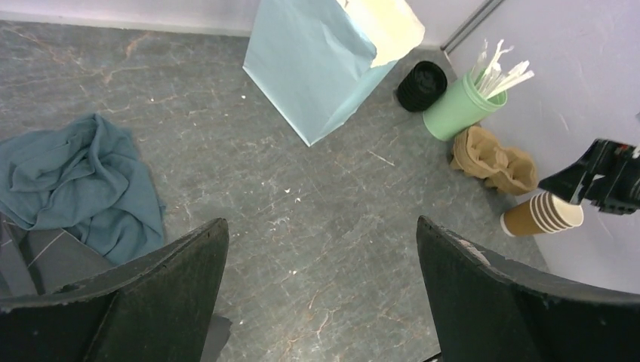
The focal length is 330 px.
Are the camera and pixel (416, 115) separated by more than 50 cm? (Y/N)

Y

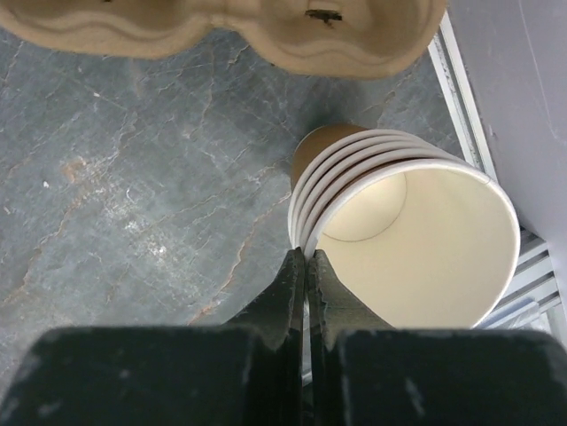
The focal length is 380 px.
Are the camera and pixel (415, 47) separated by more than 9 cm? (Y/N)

Y

